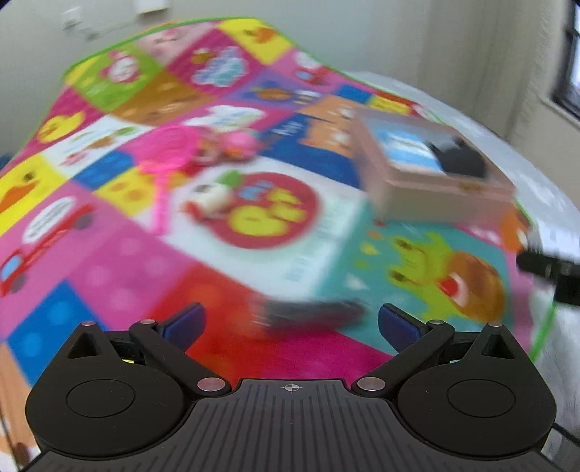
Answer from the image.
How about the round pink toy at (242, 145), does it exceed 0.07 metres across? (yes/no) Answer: No
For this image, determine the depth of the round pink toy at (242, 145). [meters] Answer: The depth is 0.336 metres.
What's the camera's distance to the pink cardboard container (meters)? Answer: Approximately 0.260 metres.
